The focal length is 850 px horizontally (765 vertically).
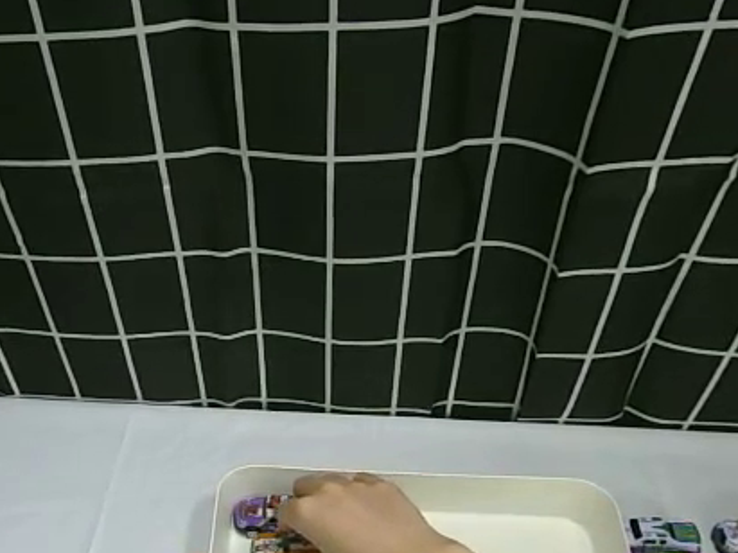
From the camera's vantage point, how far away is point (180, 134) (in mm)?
515

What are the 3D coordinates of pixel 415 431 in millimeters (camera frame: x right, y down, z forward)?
(37, 135, 669)

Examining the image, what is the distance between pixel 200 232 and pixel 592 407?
33.5cm

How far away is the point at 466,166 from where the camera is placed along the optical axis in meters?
0.55

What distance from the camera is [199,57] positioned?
484 millimetres

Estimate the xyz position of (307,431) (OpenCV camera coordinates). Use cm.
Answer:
(-4.8, 13.5, 66.2)

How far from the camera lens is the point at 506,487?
61.5 cm

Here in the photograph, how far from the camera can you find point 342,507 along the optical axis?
0.47 m

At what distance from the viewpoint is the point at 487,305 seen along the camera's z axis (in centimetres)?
62.8

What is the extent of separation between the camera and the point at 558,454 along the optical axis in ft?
2.13

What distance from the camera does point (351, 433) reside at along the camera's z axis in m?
0.67

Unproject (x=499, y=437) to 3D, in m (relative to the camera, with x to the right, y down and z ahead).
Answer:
(0.102, 0.139, 0.670)

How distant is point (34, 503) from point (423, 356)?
12.36 inches

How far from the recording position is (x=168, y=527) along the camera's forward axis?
0.58 m
